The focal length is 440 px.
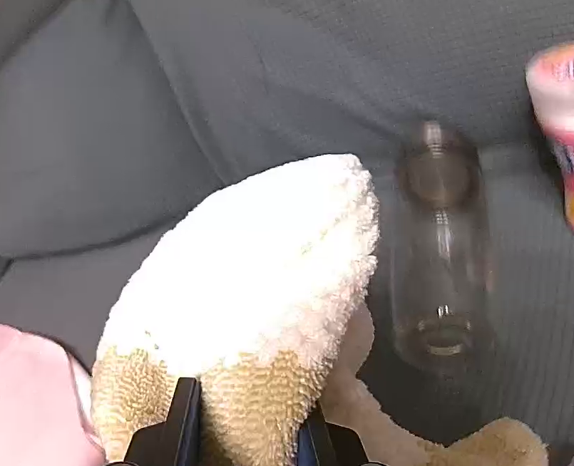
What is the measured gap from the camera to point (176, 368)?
0.117 meters

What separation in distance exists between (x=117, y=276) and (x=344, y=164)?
46.9cm

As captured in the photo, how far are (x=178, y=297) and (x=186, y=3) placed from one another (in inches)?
13.34

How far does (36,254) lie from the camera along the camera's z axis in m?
0.706

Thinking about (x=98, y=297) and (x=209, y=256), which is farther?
(x=98, y=297)

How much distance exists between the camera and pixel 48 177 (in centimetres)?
56.6

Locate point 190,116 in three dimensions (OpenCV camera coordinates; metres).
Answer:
(-0.100, -0.125, 0.450)

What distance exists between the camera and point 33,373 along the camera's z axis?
1.485ft

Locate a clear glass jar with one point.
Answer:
[439,247]

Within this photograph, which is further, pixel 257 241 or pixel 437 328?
pixel 437 328

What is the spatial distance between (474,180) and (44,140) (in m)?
0.541

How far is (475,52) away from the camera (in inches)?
10.44

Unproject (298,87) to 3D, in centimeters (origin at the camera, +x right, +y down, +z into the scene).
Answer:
(1.1, -12.3, 36.0)

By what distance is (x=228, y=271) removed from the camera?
12.3 centimetres

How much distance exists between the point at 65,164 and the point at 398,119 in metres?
0.435

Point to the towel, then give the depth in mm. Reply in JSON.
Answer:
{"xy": [254, 290], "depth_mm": 116}

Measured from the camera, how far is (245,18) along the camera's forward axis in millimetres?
344

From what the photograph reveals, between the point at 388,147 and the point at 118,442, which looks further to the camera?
the point at 388,147

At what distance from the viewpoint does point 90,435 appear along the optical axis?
35.1cm
